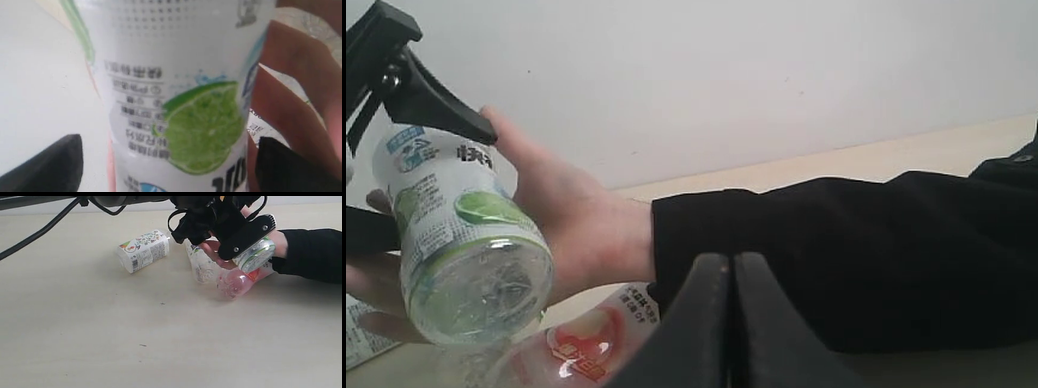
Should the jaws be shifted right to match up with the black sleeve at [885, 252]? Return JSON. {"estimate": true}
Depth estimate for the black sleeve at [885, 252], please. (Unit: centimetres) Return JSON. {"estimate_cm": 31.3}
